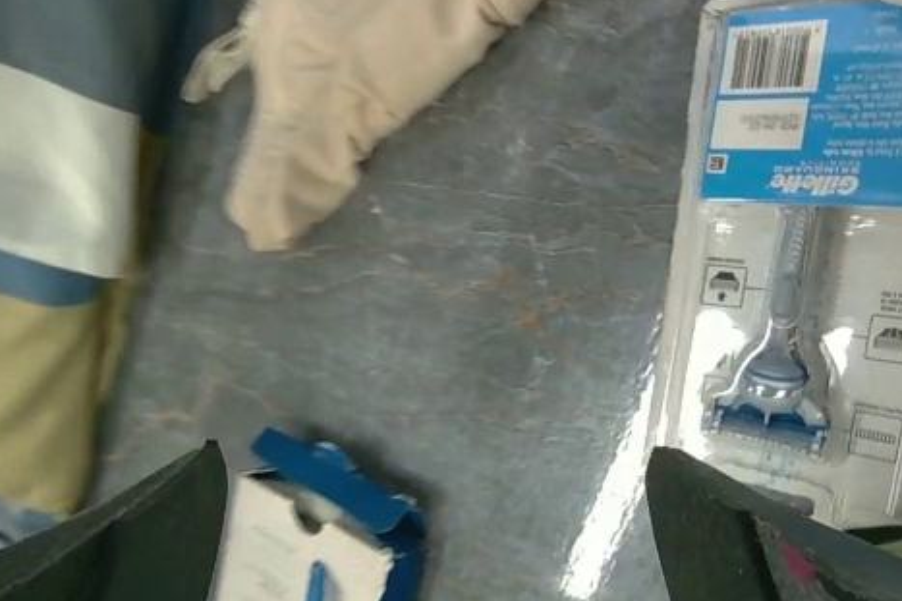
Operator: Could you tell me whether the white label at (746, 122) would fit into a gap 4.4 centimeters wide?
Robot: Yes
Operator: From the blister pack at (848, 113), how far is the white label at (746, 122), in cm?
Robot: 3.4 centimeters
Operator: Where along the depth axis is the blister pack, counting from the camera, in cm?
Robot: 25.5 centimeters
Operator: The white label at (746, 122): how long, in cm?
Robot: 3.1 centimeters
